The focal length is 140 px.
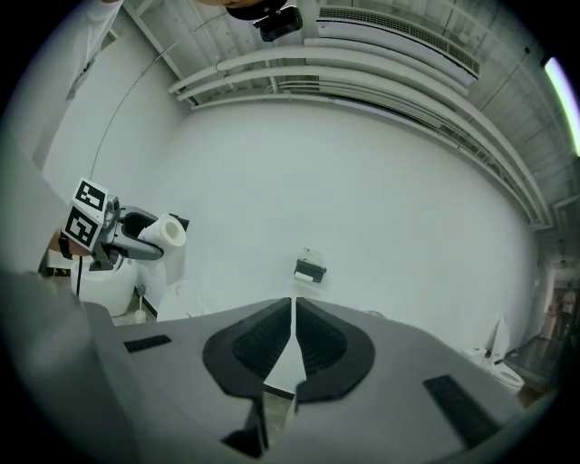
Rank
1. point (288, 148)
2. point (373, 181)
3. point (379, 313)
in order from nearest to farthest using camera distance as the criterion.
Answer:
point (379, 313), point (373, 181), point (288, 148)

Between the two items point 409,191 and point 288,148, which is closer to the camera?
point 409,191

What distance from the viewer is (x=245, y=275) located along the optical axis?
854mm

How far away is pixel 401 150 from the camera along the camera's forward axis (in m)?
0.82

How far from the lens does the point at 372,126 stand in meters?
0.89

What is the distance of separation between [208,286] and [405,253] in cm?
136.4

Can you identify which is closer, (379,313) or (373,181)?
(379,313)

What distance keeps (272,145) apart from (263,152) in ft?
0.32

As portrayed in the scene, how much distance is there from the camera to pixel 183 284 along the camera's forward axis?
90.7 centimetres

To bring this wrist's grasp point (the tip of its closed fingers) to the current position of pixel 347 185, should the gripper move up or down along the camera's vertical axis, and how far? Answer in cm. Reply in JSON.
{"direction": "up", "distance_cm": 35.3}

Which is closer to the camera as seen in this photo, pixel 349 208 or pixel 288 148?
pixel 349 208

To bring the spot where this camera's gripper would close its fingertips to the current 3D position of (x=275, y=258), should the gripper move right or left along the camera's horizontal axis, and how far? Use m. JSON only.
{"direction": "left", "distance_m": 0.090}

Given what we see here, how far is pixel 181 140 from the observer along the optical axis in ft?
4.32

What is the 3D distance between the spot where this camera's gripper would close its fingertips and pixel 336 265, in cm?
74.4

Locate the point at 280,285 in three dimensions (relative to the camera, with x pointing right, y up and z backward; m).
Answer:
(-0.061, -0.346, -0.809)

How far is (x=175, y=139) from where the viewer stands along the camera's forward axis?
53.83 inches

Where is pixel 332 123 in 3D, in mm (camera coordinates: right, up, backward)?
(353, 902, -954)

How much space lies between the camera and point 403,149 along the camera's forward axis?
816mm

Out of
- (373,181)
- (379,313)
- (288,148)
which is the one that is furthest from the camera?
(288,148)

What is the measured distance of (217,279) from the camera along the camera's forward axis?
87.4cm

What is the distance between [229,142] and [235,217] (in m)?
0.78

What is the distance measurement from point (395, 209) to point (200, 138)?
2023 millimetres

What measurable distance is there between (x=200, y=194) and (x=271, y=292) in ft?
3.29

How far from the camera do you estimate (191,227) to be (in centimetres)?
99.8

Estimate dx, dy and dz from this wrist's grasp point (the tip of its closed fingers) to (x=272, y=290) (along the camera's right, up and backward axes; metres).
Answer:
(-0.106, -0.325, -0.704)

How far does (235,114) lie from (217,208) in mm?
1170

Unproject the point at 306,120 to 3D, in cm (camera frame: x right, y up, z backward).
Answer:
(14.4, 96.0, -100.5)
